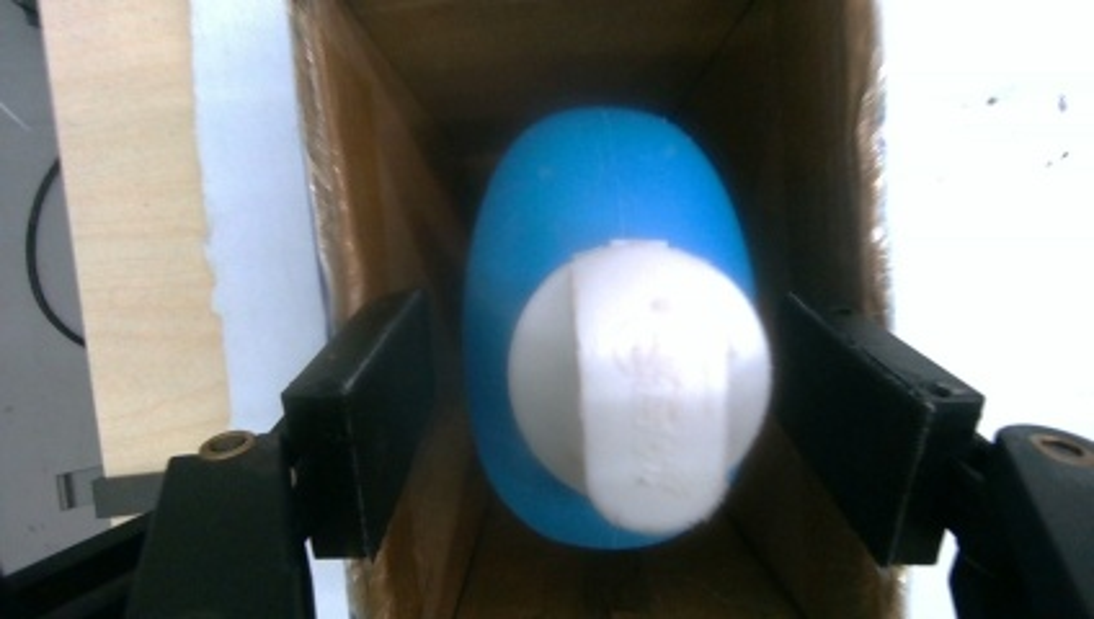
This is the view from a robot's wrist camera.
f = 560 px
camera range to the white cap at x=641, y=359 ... 6 cm
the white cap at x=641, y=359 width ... 3 cm
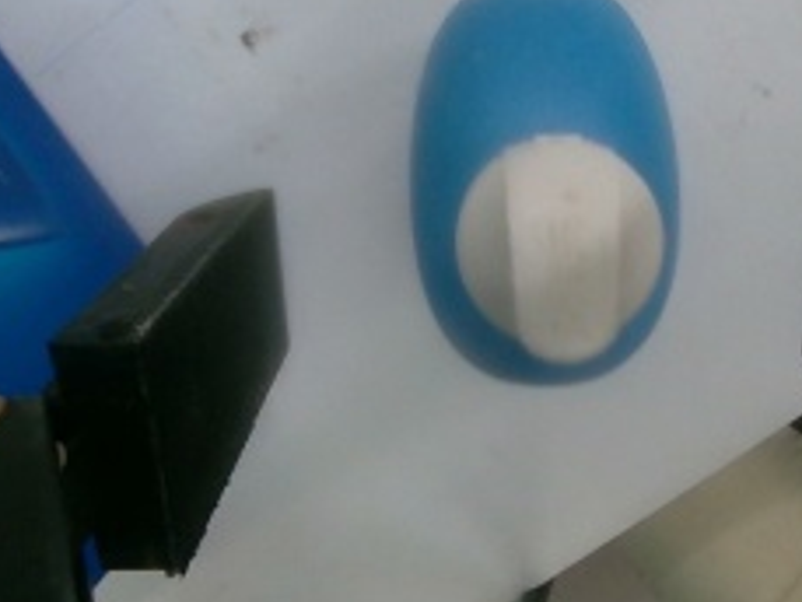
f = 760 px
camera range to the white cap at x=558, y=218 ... 11 cm
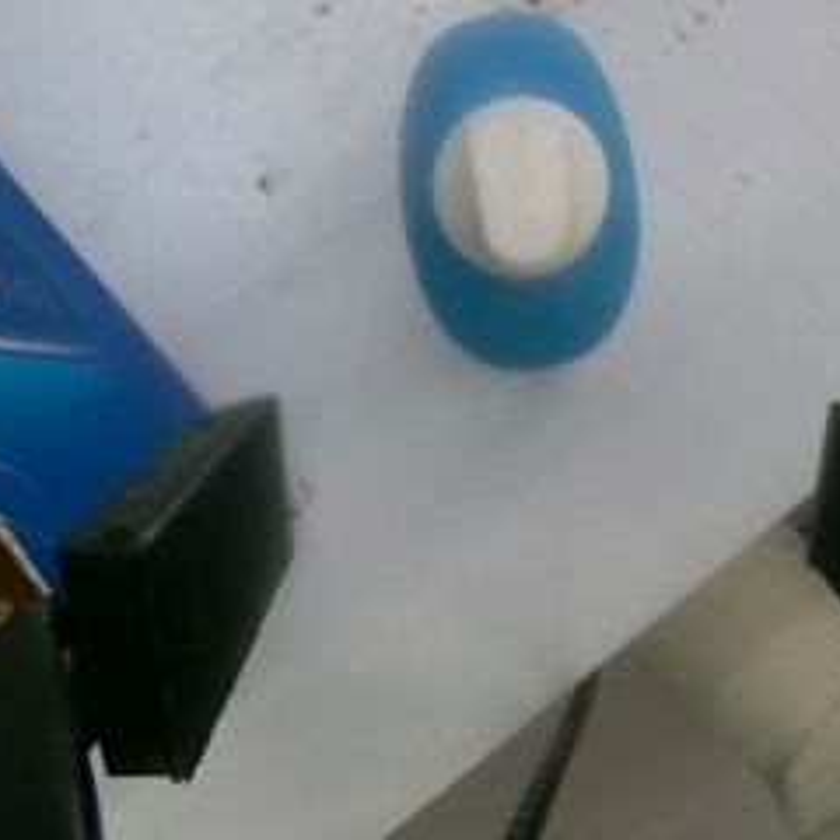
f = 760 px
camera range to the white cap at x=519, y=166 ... 13 cm
